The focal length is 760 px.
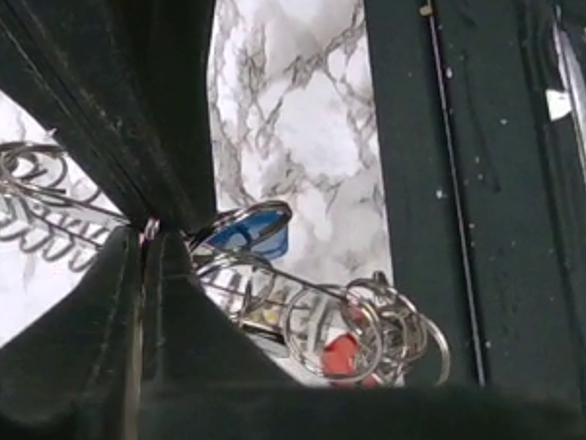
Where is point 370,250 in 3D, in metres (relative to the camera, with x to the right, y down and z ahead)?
(0.037, 0.014, 0.388)

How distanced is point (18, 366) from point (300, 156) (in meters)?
0.323

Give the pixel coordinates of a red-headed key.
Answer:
(341, 353)

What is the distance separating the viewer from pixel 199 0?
0.135m

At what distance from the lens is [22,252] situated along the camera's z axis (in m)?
0.377

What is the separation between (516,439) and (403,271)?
14.08 inches

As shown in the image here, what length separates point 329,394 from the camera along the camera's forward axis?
0.035 m

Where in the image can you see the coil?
[12, 199]

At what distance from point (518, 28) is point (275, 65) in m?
0.129

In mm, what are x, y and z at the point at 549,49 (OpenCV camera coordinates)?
(132, -89, 411)

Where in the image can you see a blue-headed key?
(250,234)

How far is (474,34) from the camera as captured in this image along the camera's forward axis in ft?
1.357

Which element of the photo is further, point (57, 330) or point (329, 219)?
point (329, 219)

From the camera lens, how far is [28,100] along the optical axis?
113 millimetres

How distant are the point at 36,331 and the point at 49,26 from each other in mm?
41

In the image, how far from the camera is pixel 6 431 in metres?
0.041

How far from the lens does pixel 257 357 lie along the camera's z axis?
8.7cm

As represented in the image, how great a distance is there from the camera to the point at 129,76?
11.0 centimetres

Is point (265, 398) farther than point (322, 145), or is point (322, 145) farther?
point (322, 145)

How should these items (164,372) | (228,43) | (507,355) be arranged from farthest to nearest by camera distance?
(228,43), (507,355), (164,372)
